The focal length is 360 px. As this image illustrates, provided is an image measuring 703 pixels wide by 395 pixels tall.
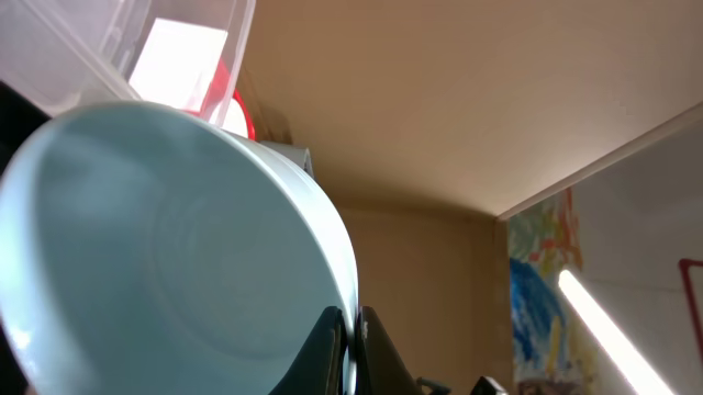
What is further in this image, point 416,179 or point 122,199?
point 416,179

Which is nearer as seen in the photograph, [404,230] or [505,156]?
[505,156]

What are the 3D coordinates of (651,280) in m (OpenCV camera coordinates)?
(1.736, 0.473, 2.042)

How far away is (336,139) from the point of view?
828 millimetres

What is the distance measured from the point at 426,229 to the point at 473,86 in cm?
78.1

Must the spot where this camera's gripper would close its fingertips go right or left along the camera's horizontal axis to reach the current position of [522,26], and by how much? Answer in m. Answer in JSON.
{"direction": "right", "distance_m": 0.222}

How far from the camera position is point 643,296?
207.5cm

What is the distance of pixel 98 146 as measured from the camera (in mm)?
114

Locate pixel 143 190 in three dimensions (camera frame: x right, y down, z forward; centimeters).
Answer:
(-8.0, -0.3, 13.6)

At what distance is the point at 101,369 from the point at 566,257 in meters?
2.970

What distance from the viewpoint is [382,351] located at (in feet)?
0.220

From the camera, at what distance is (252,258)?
144mm

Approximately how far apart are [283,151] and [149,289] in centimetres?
61.5

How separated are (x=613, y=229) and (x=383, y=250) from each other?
6.019ft

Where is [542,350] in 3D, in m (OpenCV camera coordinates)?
(1.308, 1.048, 2.436)

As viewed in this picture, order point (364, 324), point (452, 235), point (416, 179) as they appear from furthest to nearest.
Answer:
point (452, 235), point (416, 179), point (364, 324)

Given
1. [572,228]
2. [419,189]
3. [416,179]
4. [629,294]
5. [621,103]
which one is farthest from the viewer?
[572,228]

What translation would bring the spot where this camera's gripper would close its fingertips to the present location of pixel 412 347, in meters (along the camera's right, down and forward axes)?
(0.198, 0.455, 1.072)

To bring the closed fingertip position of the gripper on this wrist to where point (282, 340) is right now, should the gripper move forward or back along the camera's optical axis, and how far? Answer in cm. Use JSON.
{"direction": "forward", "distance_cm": 4.9}

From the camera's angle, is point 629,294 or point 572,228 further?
point 572,228

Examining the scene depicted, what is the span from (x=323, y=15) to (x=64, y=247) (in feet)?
1.495

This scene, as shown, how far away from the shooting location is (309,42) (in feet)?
1.766

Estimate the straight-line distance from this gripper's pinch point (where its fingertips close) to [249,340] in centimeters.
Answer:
7.0

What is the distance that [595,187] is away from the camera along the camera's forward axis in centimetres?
236.7

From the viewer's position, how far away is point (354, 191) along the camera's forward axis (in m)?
1.155

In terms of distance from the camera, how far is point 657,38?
1.471 ft

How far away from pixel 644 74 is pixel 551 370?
2571 millimetres
